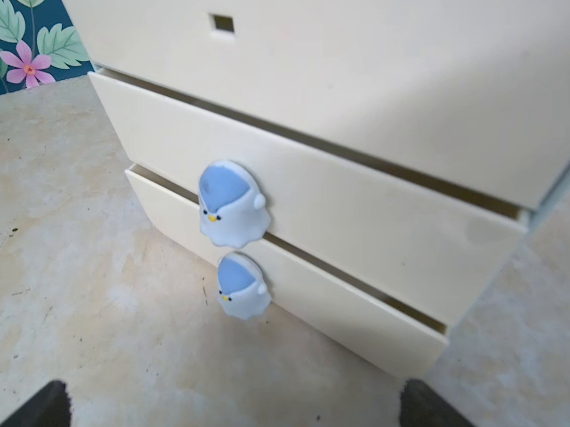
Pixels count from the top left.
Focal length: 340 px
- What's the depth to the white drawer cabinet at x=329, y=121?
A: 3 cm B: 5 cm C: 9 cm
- C
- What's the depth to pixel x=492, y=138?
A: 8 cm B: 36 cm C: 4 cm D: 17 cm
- A
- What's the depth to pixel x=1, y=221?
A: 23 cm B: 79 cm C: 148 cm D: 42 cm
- A
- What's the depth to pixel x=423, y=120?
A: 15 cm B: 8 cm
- B
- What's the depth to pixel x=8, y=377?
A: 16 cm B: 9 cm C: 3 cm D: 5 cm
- A
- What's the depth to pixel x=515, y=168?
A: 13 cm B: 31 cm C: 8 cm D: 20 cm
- C
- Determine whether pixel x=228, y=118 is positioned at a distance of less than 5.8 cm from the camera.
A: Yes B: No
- B
